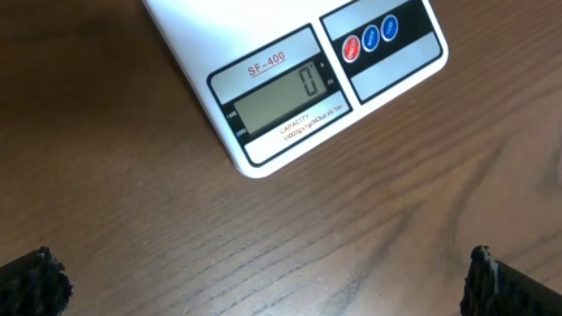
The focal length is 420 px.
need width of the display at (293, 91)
Approx. 0.7 inches
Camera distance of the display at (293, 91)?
Approx. 9.1 inches
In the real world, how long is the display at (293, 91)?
Approx. 2.0 inches
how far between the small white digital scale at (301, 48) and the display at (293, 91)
Approx. 0.9 inches
